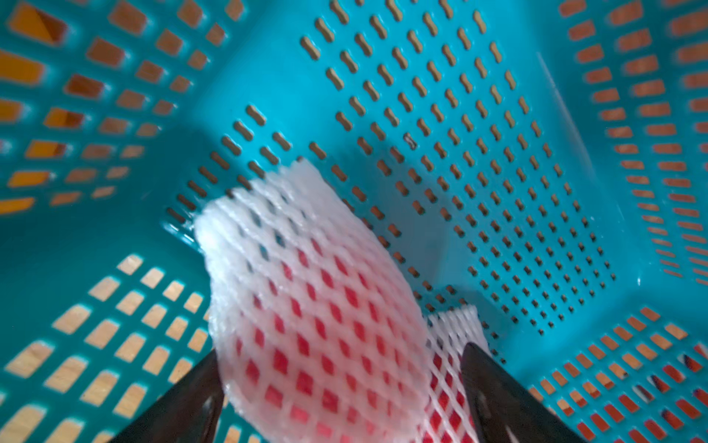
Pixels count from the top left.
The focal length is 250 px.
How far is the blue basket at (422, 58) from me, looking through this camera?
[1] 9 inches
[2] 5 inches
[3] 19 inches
[2] 5 inches
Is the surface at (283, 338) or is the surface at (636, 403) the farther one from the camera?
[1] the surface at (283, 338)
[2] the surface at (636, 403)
[2] the surface at (636, 403)
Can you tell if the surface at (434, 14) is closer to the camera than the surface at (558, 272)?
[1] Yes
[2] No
[1] Yes
